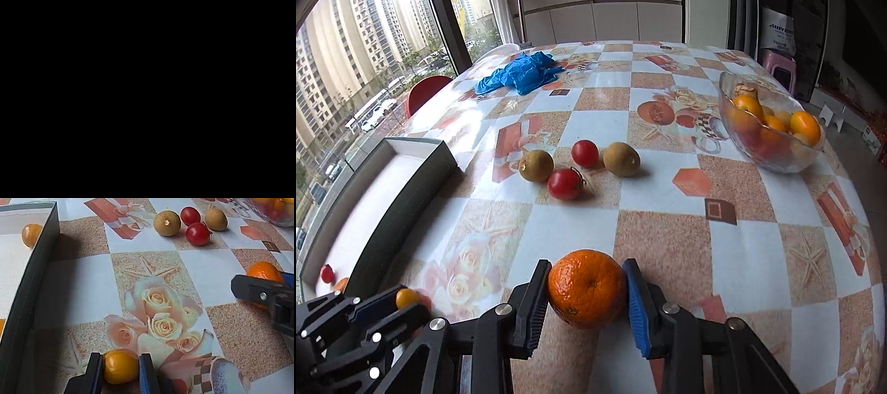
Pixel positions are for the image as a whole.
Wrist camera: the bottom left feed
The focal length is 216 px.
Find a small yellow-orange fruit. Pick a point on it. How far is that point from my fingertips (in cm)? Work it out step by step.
Where the fingertips would meet: pixel (121, 361), depth ≈ 13.1 cm
Small yellow-orange fruit: pixel (121, 366), depth ≈ 11.2 cm
Forward = object depth − fingertip depth = 11.2 − 13.1 = -1.9 cm
Right of the fingertips ≈ 0.0 cm
Down from the fingertips ≈ -0.2 cm
Distance = √(forward² + right² + down²) = √((-1.9)² + 0.0² + (-0.2)²) = 1.9 cm
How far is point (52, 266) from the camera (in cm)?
17.6
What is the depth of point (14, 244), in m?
0.188
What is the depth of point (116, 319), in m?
0.148
